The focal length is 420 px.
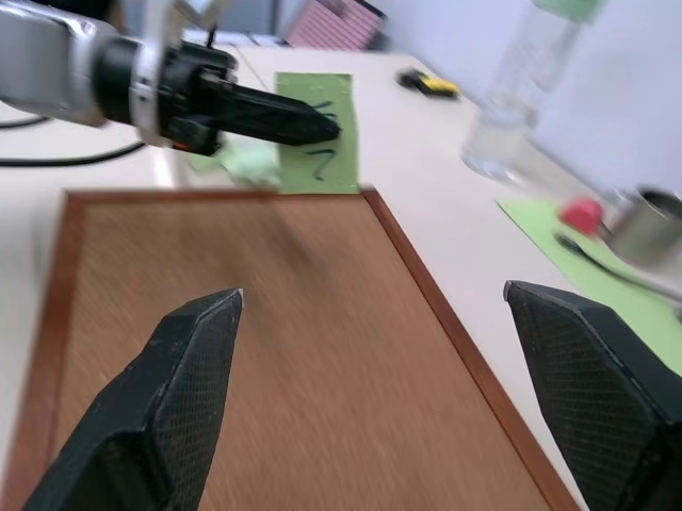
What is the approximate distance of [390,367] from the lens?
288mm

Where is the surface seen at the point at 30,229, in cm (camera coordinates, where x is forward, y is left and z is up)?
(31.7, 23.3, 2.0)

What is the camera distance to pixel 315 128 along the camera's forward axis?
0.823ft

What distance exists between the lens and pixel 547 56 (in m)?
0.472

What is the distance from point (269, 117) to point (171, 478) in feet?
0.704

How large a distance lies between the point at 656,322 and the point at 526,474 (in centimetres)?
26.5

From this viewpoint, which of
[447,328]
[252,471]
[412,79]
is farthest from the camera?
[412,79]

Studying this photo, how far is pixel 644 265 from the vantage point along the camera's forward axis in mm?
485

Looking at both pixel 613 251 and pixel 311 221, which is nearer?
pixel 311 221

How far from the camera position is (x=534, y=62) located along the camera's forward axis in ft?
1.572

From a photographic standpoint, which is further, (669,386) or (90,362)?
(90,362)

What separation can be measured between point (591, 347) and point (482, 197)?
1.565 feet

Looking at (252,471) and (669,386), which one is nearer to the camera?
(669,386)

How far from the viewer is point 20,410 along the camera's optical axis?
8.45 inches

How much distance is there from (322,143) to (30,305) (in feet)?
0.705

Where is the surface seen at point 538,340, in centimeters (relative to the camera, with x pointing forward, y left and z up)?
(8.9, -4.3, -1.8)

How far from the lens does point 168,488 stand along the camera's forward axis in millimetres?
62

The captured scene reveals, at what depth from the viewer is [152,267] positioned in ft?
1.012

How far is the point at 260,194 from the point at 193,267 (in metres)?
0.118

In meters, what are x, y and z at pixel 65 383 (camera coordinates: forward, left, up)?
(0.231, 0.150, -0.071)

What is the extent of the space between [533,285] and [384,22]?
1076 millimetres

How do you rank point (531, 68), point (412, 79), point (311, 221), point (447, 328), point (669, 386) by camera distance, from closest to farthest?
1. point (669, 386)
2. point (447, 328)
3. point (311, 221)
4. point (531, 68)
5. point (412, 79)

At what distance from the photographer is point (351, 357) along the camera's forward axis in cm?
28.6
